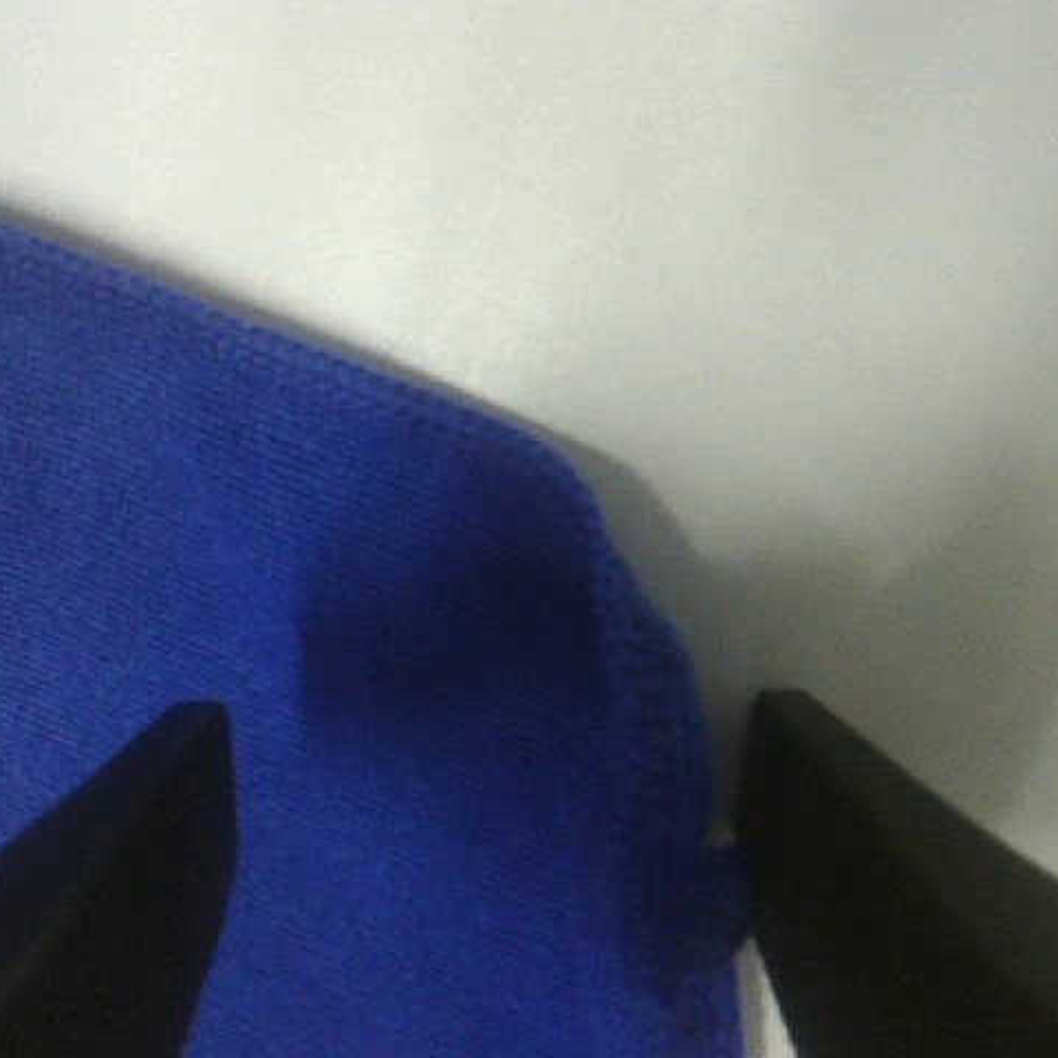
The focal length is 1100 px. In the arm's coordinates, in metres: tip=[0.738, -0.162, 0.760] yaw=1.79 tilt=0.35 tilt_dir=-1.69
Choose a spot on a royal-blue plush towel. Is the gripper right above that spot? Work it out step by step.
Royal-blue plush towel: at (82, 501)
Spot straight below the gripper: (497, 758)
Error right in the picture ≈ -0.052 m
Error up in the picture ≈ 0.026 m
Picture right, in the arm's axes = (cos(yaw), sin(yaw)) = (cos(1.79), sin(1.79)) = (-0.217, 0.976)
Picture up, in the arm's axes = (-sin(yaw), cos(yaw)) = (-0.976, -0.217)
Move = error right × picture right + error up × picture up = -0.052 × (-0.217, 0.976) + 0.026 × (-0.976, -0.217) = (-0.014, -0.056) m
Goal = tip + move = (0.738, -0.162) + (-0.014, -0.056) = (0.724, -0.218) m
Distance to move = √((-0.014)² + (-0.056)²) = 0.058 m
Lined up (within 0.02 m)? 0.058 ≥ 0.02, so no
